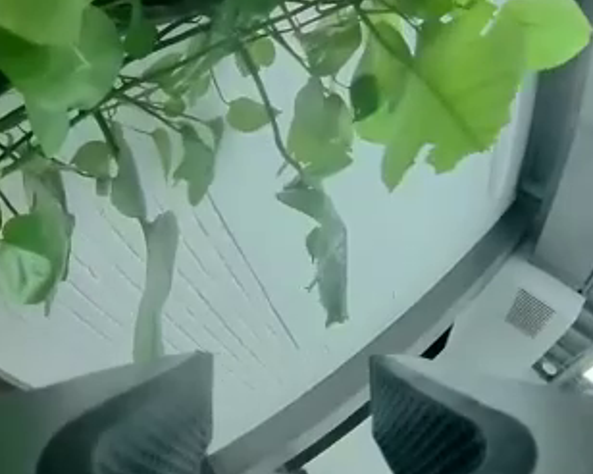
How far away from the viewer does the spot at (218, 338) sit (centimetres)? Roughly 109.3 centimetres
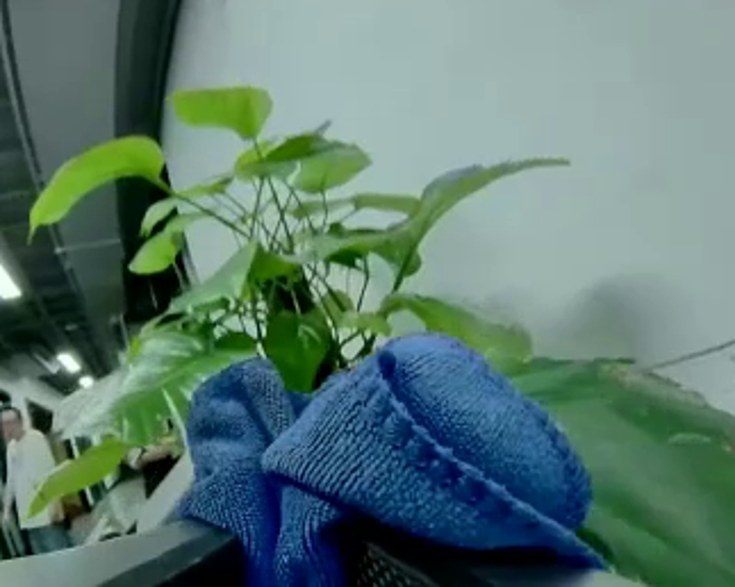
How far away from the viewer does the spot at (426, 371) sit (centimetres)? Roughly 9.1 centimetres
